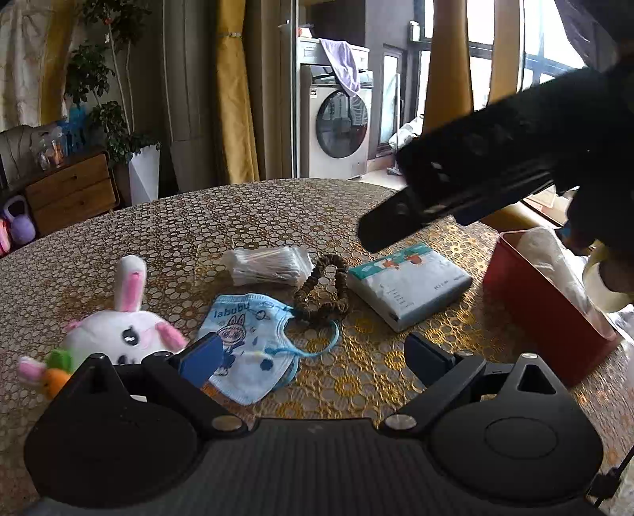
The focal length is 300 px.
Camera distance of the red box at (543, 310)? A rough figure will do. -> 22 cm.
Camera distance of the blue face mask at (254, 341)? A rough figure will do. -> 23 cm.
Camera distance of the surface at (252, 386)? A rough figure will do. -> 20 cm.
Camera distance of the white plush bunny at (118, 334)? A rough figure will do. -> 15 cm.
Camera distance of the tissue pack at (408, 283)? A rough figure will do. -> 28 cm.
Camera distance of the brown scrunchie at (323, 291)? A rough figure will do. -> 31 cm.
